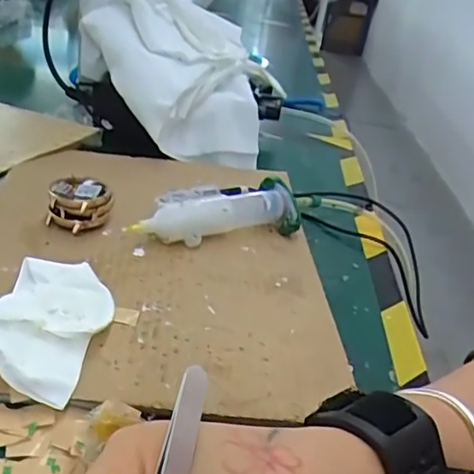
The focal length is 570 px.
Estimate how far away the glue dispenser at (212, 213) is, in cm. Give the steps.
Endpoints: (123, 229), (297, 207)
True size ≈ 13.4 cm
Apparent size = √((297 − 123)² + (229 − 207)²) = 175 px
Depth = focal length × true size / apparent size = 570 × 13.4 / 175 = 43.6 cm
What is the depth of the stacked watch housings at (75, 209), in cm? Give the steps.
Endpoints: (48, 204), (113, 204)
True size ≈ 4.8 cm
Apparent size = 113 − 48 = 65 px
Depth = focal length × true size / apparent size = 570 × 4.8 / 65 = 42.1 cm
